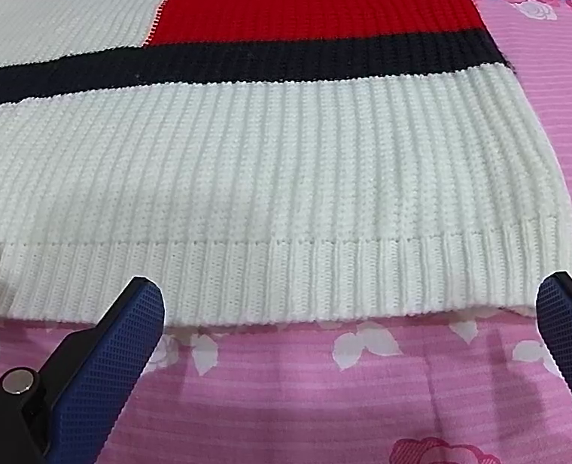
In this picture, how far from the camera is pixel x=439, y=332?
150 mm
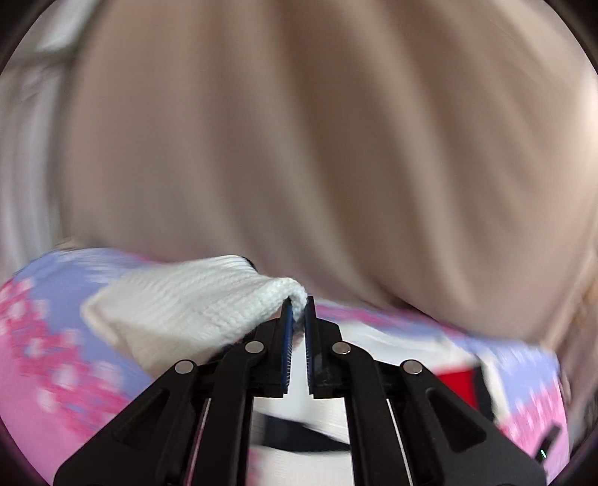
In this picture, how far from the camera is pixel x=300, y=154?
276 mm
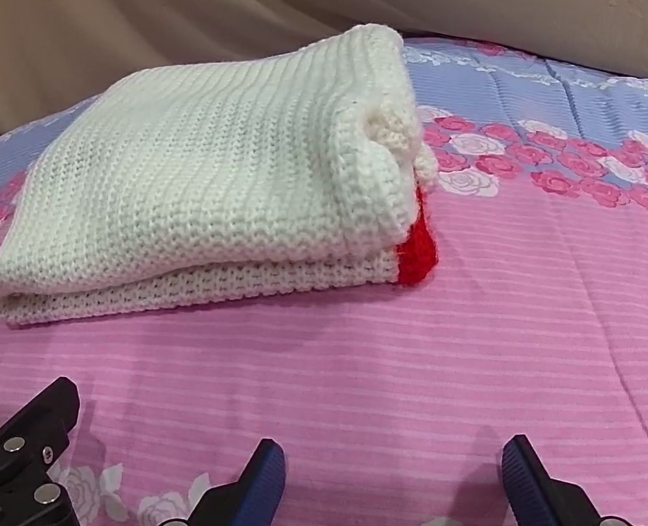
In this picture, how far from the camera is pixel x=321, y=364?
152 mm
